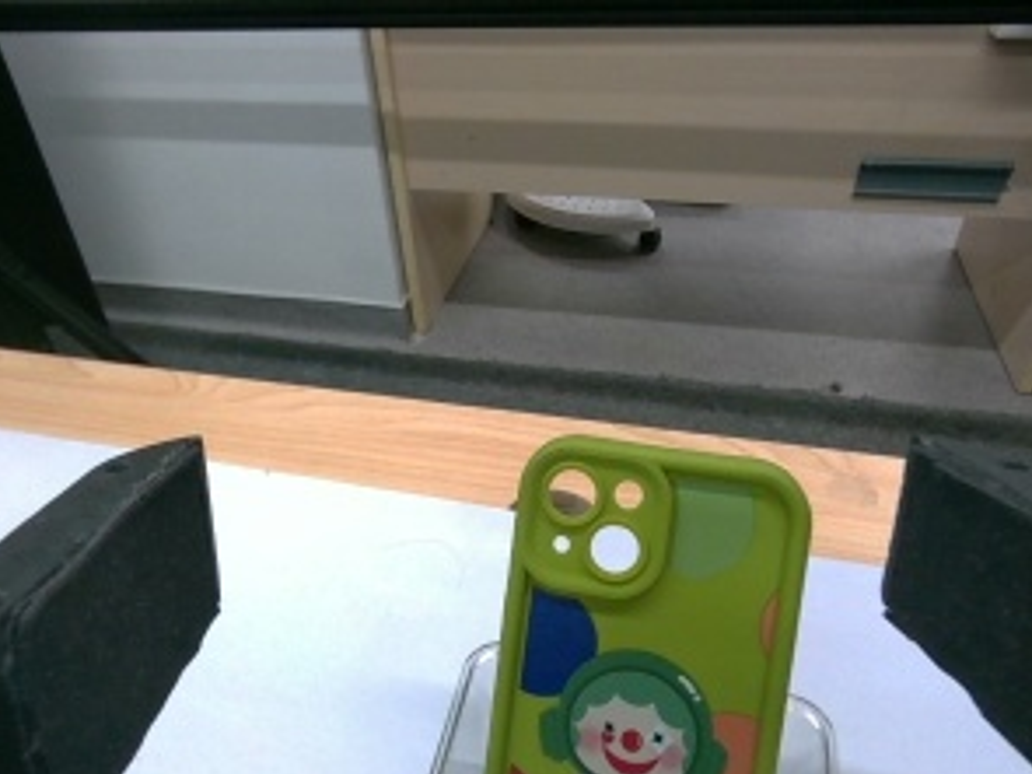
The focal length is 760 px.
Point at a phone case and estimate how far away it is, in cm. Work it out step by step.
Location: (645, 646)
Edges: (501, 633), (789, 669)
Size in the image = √((789 − 501)² + (669 − 633)²) = 290 px
True size ≈ 7.5 cm
Distance = focal length × true size ÷ size in the image = 760 × 7.5 ÷ 290 = 19.7 cm
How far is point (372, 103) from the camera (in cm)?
133.8
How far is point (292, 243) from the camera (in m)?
1.57
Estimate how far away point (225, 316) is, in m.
1.74
